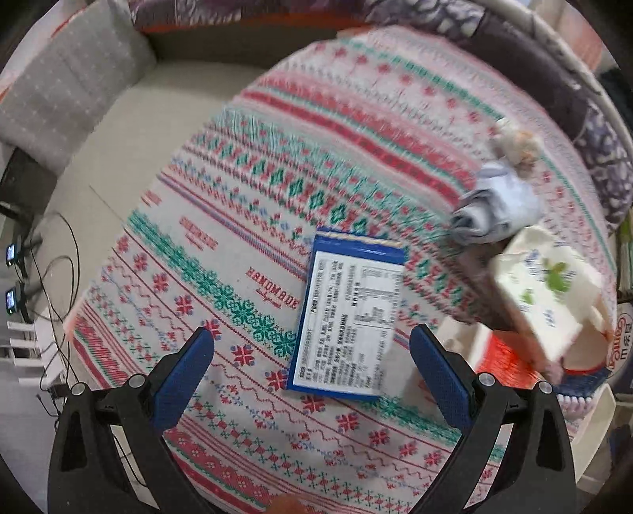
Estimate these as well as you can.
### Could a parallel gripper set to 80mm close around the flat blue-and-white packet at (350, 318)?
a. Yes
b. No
a.

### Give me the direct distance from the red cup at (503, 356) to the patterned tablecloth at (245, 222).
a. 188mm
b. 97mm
a.

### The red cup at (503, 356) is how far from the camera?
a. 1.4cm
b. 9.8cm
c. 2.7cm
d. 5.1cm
b.

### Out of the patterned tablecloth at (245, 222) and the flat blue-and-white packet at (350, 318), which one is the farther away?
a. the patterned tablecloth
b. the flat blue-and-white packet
a.

